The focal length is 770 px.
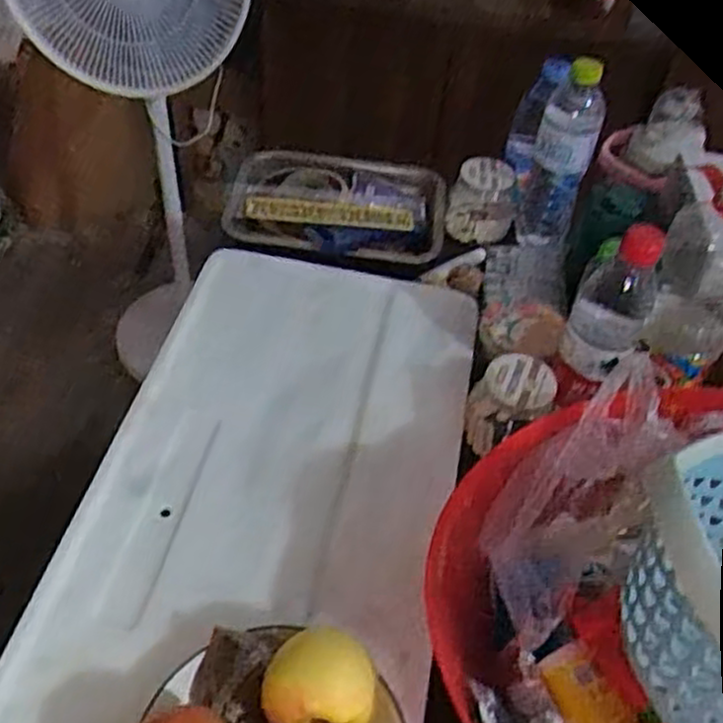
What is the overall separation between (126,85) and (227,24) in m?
0.240

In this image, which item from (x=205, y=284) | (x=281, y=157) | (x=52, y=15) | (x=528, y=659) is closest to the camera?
(x=528, y=659)

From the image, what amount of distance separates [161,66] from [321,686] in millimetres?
967

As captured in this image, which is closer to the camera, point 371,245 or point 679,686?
point 679,686

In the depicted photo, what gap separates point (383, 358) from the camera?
75.0cm

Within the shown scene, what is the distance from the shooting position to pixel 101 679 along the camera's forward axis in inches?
20.74

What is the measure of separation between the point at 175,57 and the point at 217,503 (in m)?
0.793

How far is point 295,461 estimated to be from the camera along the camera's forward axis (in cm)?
68.2

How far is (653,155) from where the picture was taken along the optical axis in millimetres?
829

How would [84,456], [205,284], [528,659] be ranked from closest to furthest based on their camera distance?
[528,659]
[205,284]
[84,456]

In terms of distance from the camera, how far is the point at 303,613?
1.894ft

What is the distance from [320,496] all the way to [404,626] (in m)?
0.140

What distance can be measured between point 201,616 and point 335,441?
0.195 metres

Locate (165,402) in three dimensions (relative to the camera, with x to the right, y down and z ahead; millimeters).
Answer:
(-186, 39, 728)

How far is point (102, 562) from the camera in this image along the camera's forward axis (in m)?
0.607

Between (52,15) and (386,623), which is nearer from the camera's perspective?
(386,623)

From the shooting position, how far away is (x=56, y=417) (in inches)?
70.82

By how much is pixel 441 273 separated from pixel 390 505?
32.3 cm

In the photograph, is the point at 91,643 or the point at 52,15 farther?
the point at 52,15

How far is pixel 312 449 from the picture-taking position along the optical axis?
0.691 meters

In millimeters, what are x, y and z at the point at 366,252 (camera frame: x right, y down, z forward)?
(6, -124, 867)

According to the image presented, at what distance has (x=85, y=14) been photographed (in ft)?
3.831

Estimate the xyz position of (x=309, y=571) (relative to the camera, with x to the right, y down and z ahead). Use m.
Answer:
(-0.041, 0.165, 0.604)
